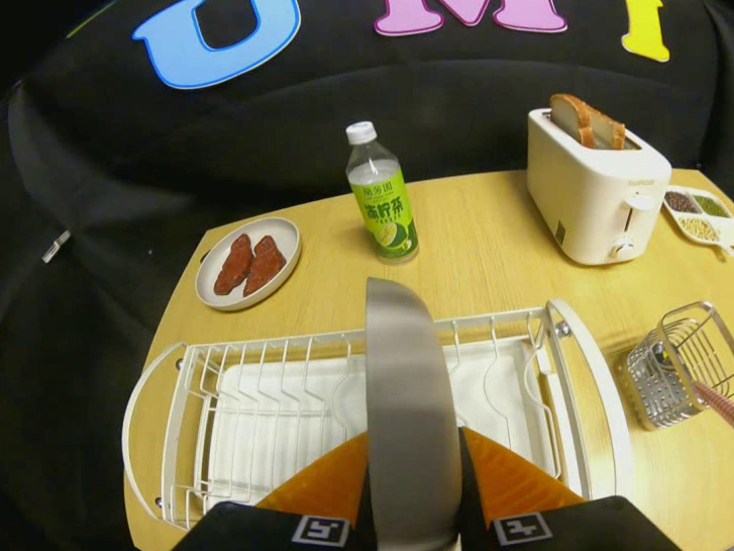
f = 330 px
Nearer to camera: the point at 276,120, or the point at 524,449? Going with the point at 524,449.
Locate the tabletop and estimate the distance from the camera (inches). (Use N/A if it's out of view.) 494,260, 15.8 in
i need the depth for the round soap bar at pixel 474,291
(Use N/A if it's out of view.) N/A
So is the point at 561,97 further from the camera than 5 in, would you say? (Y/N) Y
